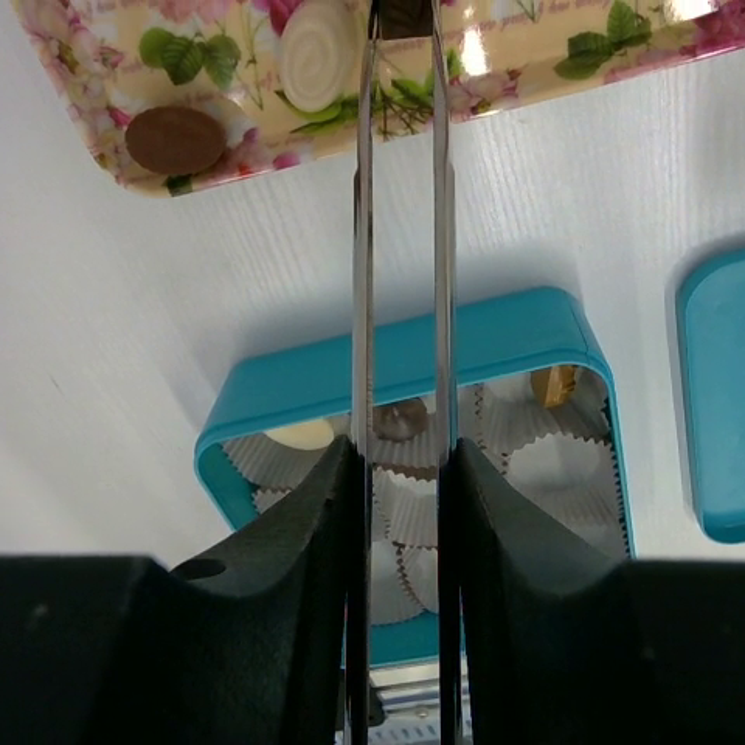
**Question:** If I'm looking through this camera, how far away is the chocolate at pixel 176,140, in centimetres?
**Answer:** 22.4 centimetres

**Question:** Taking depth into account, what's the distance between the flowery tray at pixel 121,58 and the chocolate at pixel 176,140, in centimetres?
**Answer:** 3.8 centimetres

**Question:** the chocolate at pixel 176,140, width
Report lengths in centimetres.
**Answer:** 2.4 centimetres

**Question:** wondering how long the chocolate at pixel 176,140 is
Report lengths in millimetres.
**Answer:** 36 millimetres

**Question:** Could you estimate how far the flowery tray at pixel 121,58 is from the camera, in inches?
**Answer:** 8.9 inches

